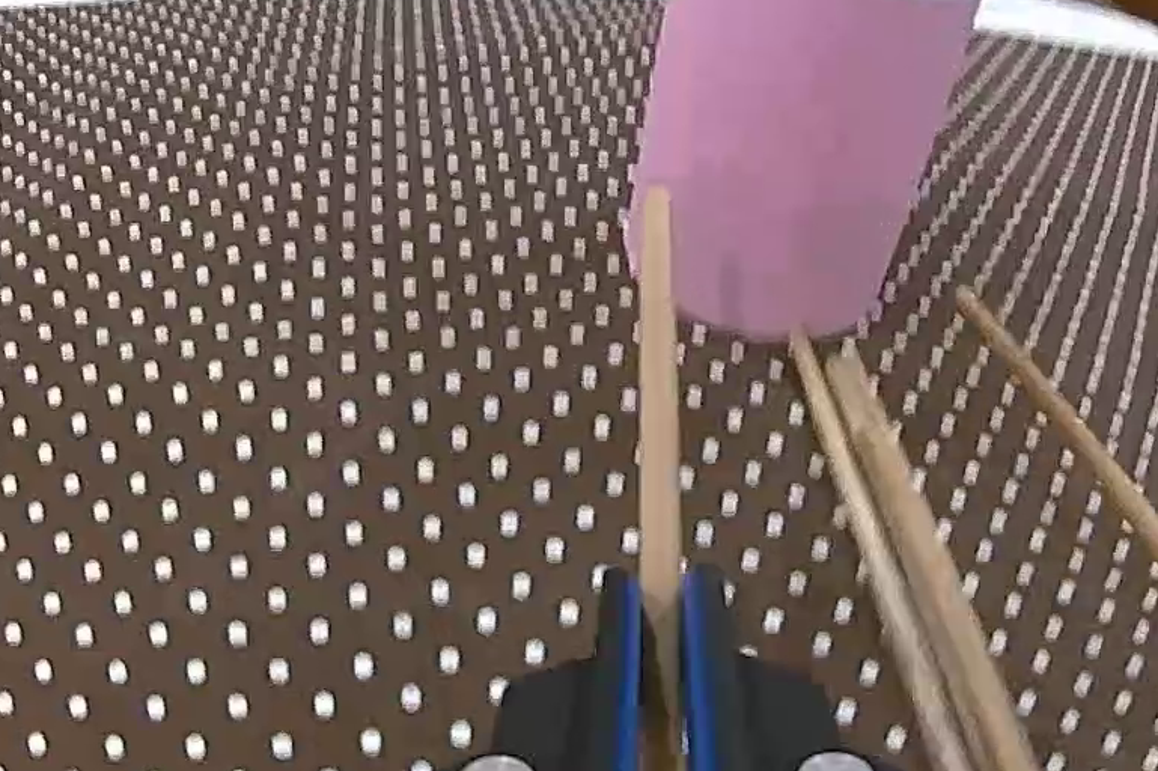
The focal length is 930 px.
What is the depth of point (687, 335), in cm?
25.9
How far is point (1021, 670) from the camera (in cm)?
19.3
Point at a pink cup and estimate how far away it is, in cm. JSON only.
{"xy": [806, 74], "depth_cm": 20.8}
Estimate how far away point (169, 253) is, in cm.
24.6
